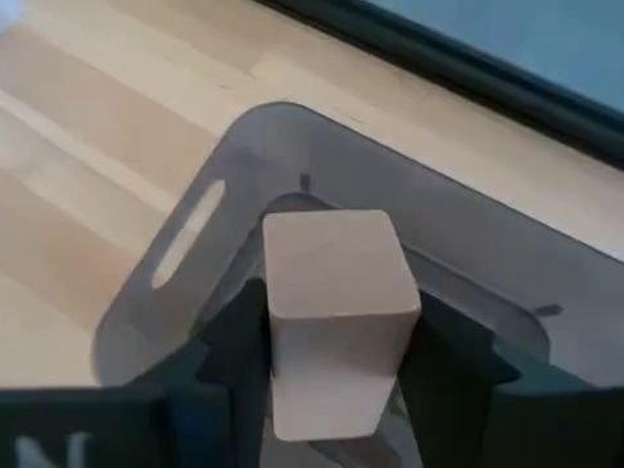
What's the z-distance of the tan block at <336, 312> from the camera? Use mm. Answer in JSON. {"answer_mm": 81}
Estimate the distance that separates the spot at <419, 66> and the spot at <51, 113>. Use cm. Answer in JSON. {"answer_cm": 24.1}
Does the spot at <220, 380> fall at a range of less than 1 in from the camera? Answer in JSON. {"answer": false}
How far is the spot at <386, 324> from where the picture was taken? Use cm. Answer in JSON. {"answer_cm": 8.4}
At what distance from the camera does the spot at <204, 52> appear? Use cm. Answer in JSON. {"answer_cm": 27.5}
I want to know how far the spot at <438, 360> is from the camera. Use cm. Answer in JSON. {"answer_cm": 7.5}
